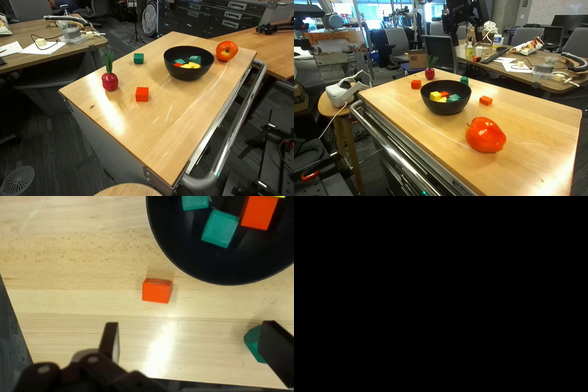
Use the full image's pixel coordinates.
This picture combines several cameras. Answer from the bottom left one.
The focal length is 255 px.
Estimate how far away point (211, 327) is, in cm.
37.9
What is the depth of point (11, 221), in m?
0.363
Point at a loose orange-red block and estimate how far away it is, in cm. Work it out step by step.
Location: (156, 292)
Edge pixels: (142, 289), (171, 292)
Size in pixels = √((171 − 142)² + (292 − 289)²) = 29 px
Physical size ≈ 4.0 cm
Distance from the camera = focal length × physical size / size in pixels = 255 × 4.0 / 29 = 35.2 cm
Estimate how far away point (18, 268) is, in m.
0.399
